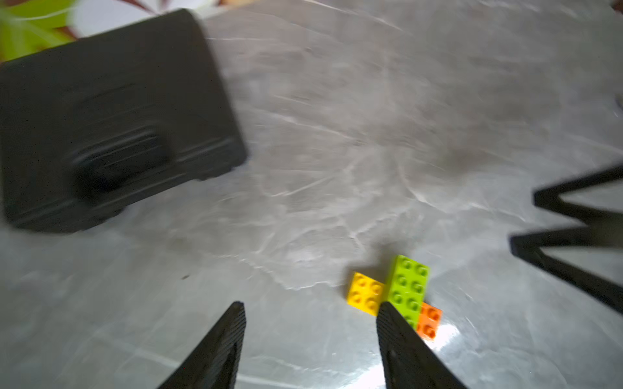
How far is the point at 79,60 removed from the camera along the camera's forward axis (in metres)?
0.241

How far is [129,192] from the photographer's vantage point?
0.231 meters

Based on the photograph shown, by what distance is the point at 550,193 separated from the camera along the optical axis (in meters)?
0.173

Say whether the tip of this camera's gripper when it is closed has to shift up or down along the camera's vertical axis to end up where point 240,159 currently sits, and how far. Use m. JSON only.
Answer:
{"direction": "up", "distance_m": 0.087}

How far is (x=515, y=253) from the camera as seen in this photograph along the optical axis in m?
0.146

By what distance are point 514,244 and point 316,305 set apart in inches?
7.35

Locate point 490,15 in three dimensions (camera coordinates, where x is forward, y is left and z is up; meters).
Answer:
(0.361, -0.298, 0.274)

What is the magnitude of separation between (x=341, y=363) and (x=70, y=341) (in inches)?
11.46

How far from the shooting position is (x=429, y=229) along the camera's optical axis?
0.893 ft

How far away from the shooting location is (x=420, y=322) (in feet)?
0.746

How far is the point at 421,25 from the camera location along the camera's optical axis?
0.351m

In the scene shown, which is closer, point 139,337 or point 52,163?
point 52,163

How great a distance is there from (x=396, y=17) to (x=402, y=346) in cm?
43.6

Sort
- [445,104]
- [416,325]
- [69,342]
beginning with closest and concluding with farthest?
[416,325] < [69,342] < [445,104]

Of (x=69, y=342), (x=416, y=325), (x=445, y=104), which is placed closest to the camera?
(x=416, y=325)

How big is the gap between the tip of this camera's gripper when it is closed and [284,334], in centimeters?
17.6

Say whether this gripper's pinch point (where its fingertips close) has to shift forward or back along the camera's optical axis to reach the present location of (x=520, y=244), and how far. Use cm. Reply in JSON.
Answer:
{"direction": "forward", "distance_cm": 4.7}

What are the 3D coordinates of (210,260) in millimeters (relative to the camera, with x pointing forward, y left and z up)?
(257, 117, -75)

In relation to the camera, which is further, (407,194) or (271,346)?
(407,194)

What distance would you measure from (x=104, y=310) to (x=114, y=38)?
0.943ft

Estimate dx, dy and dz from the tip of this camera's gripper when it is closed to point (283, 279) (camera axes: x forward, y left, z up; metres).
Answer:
(0.159, 0.031, -0.045)

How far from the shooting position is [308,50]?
13.10 inches

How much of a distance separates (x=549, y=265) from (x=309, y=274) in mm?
197

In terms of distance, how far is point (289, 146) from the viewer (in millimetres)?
294

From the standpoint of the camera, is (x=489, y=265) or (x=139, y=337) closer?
(x=139, y=337)

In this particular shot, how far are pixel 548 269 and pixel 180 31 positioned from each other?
1.269 feet

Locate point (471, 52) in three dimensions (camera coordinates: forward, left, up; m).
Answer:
(0.341, -0.252, 0.204)
